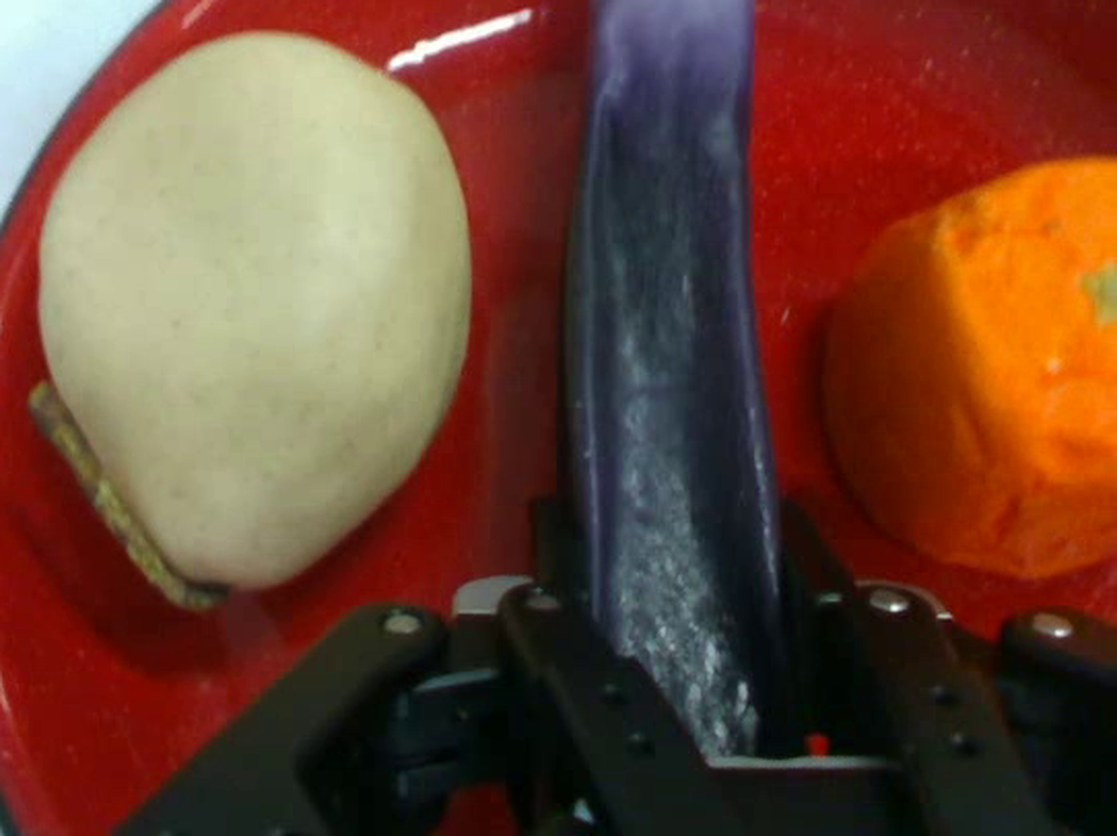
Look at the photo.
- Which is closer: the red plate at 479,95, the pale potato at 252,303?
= pale potato
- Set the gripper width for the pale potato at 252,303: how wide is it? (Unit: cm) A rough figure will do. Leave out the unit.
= 8
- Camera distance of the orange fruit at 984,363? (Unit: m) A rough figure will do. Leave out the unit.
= 0.17
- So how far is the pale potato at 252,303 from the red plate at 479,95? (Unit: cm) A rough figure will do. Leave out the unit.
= 10
